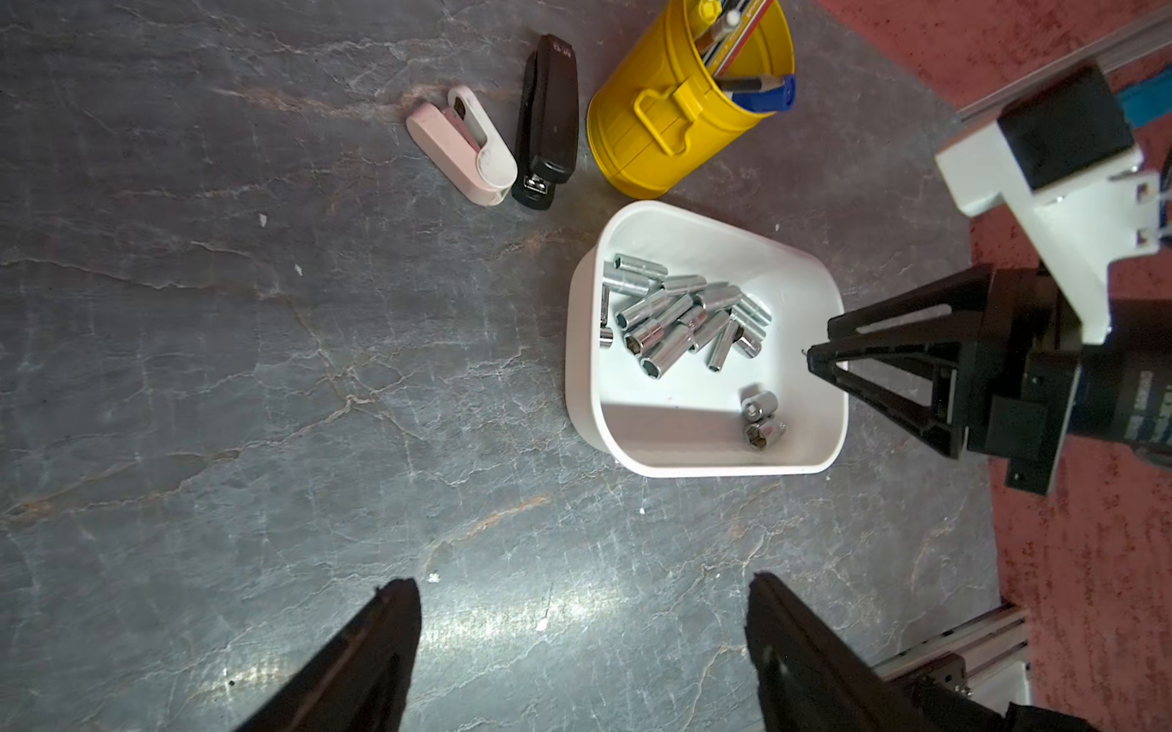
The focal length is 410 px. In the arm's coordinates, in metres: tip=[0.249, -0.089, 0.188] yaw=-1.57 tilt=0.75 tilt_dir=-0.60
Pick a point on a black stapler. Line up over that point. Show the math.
Black stapler: at (547, 120)
Spot straight below the gripper: (444, 486)
Gap right in the image ≈ 0.045 m
Gap up in the image ≈ 0.214 m
Image right, in the arm's axes = (cos(yaw), sin(yaw)) = (cos(-1.57), sin(-1.57)) = (0.001, -1.000)
Image up, in the arm's axes = (-sin(yaw), cos(yaw)) = (1.000, 0.001)
Move = gap right × image right + gap up × image up = 0.045 × (0.001, -1.000) + 0.214 × (1.000, 0.001) = (0.214, -0.045) m
Target = tip + move = (0.249, -0.089) + (0.214, -0.045) = (0.463, -0.134) m
Length of the move = √(0.214² + (-0.045)²) = 0.219 m
Lined up already (within 0.02 m)? 0.219 ≥ 0.02, so no
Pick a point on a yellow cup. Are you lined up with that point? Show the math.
Yellow cup: at (661, 118)
Spot straight below the gripper: (444, 486)
Gap right in the image ≈ 0.112 m
Gap up in the image ≈ 0.219 m
Image right, in the arm's axes = (cos(yaw), sin(yaw)) = (cos(-1.57), sin(-1.57)) = (0.001, -1.000)
Image up, in the arm's axes = (-sin(yaw), cos(yaw)) = (1.000, 0.001)
Move = gap right × image right + gap up × image up = 0.112 × (0.001, -1.000) + 0.219 × (1.000, 0.001) = (0.219, -0.112) m
Target = tip + move = (0.249, -0.089) + (0.219, -0.112) = (0.468, -0.201) m
Length of the move = √(0.219² + (-0.112)²) = 0.246 m
Lined up (within 0.02 m)? 0.246 ≥ 0.02, so no
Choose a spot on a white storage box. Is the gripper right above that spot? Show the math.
White storage box: at (669, 425)
Spot straight below the gripper: (444, 486)
Gap right in the image ≈ 0.172 m
Gap up in the image ≈ 0.034 m
Image right, in the arm's axes = (cos(yaw), sin(yaw)) = (cos(-1.57), sin(-1.57)) = (0.001, -1.000)
Image up, in the arm's axes = (-sin(yaw), cos(yaw)) = (1.000, 0.001)
Move = gap right × image right + gap up × image up = 0.172 × (0.001, -1.000) + 0.034 × (1.000, 0.001) = (0.034, -0.172) m
Target = tip + move = (0.249, -0.089) + (0.034, -0.172) = (0.283, -0.261) m
Length of the move = √(0.034² + (-0.172)²) = 0.175 m
Lined up (within 0.02 m)? 0.175 ≥ 0.02, so no
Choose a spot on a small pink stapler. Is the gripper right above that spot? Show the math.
Small pink stapler: at (458, 135)
Spot straight below the gripper: (444, 486)
Gap right in the image ≈ -0.005 m (as if seen from straight overhead; perspective puts the point's pixel right of the landing spot)
Gap up in the image ≈ 0.201 m
Image right, in the arm's axes = (cos(yaw), sin(yaw)) = (cos(-1.57), sin(-1.57)) = (0.001, -1.000)
Image up, in the arm's axes = (-sin(yaw), cos(yaw)) = (1.000, 0.001)
Move = gap right × image right + gap up × image up = -0.005 × (0.001, -1.000) + 0.201 × (1.000, 0.001) = (0.201, 0.005) m
Target = tip + move = (0.249, -0.089) + (0.201, 0.005) = (0.450, -0.084) m
Length of the move = √(0.201² + 0.005²) = 0.201 m
Lined up (within 0.02 m)? 0.201 ≥ 0.02, so no
